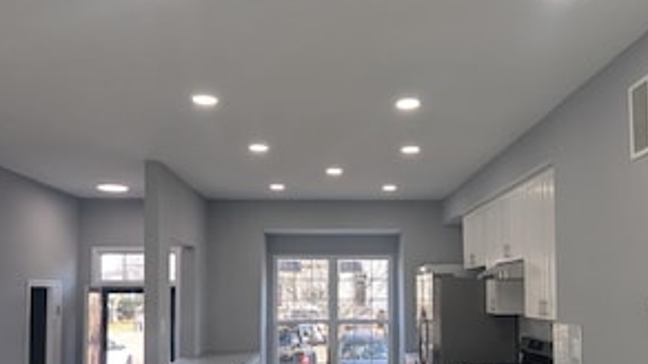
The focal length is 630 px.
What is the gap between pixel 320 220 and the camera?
7.30 metres

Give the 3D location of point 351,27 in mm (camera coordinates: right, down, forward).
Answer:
(123, -616, 2666)

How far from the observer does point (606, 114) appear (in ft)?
9.88

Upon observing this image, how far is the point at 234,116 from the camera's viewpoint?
3978 millimetres

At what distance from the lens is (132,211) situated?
7319 mm

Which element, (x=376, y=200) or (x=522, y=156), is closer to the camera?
(x=522, y=156)

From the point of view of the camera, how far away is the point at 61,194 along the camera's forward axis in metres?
6.83

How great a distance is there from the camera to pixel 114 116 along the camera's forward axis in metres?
4.01

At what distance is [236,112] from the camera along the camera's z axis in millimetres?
3882

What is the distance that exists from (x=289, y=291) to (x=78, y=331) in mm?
2441

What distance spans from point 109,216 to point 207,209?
109cm

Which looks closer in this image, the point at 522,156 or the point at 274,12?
the point at 274,12

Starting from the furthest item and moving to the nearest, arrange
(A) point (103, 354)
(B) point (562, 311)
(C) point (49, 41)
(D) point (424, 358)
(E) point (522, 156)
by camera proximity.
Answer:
1. (A) point (103, 354)
2. (D) point (424, 358)
3. (E) point (522, 156)
4. (B) point (562, 311)
5. (C) point (49, 41)

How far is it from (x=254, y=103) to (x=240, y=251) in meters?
3.83

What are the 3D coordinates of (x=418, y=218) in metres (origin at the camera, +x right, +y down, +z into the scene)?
(1.12, 0.44, 7.32)

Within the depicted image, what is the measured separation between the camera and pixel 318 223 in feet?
23.9

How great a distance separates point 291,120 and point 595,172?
1.85 metres

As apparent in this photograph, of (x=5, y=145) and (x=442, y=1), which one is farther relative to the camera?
(x=5, y=145)

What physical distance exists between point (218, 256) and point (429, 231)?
2455 millimetres

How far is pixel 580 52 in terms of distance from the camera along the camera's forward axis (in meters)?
2.87

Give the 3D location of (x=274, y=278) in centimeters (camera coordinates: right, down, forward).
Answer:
(-61, 123, 787)

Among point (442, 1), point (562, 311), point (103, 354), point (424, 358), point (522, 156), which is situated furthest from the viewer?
point (103, 354)

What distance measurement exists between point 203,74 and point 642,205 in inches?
84.6
